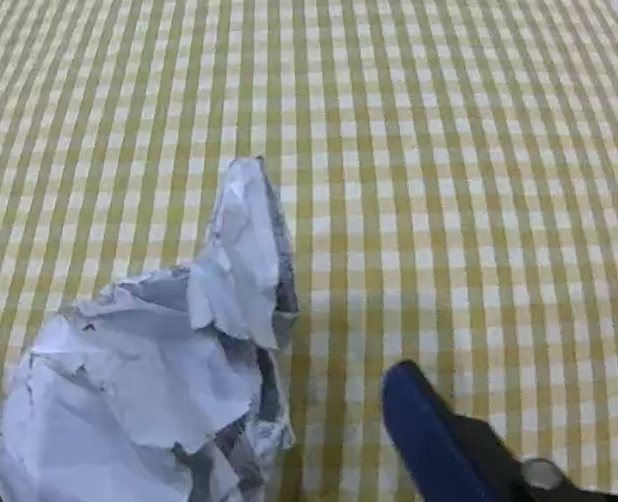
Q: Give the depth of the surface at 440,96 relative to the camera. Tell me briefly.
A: The distance from the camera to the surface at 440,96 is 17.4 cm.
